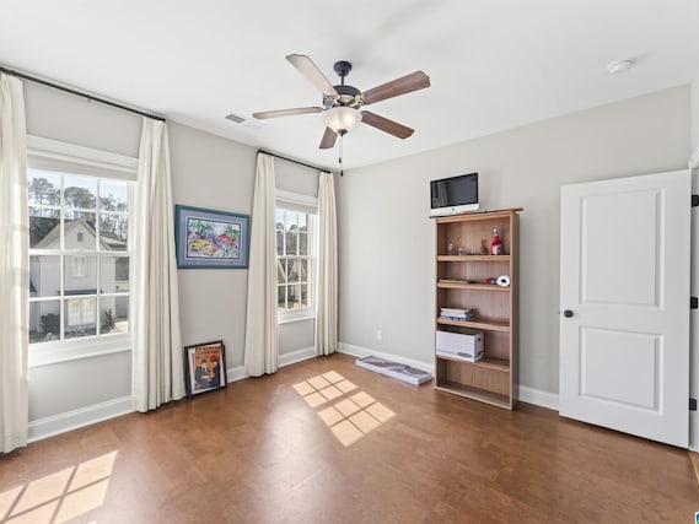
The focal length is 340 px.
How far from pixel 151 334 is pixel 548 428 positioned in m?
3.52

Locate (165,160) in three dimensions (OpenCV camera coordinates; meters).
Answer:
(-1.76, -0.97, 3.14)

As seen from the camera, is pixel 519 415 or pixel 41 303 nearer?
pixel 41 303

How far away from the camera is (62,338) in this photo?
8.72 feet

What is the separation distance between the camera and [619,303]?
9.48ft

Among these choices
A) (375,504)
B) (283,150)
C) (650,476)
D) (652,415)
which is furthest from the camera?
(283,150)

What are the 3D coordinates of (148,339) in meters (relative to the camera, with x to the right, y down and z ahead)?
(-1.83, 0.70, 2.98)

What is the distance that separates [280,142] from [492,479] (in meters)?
3.65

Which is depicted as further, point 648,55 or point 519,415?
point 519,415

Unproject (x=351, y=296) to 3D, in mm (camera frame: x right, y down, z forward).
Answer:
(21, 509, 5023)

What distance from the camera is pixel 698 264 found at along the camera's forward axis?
262 centimetres

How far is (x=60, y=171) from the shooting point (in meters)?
2.61

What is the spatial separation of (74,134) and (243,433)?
9.14 feet

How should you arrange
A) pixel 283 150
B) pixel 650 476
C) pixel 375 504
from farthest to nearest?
pixel 283 150, pixel 650 476, pixel 375 504

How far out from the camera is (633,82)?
2.74 meters

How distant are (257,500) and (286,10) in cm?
280

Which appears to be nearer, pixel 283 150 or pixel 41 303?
pixel 41 303

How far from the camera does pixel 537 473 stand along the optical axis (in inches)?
90.1

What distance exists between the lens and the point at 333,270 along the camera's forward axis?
194 inches

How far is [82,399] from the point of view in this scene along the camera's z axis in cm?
271

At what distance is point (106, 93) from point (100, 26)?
0.94 meters

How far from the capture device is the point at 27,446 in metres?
2.37

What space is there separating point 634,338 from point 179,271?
404 cm
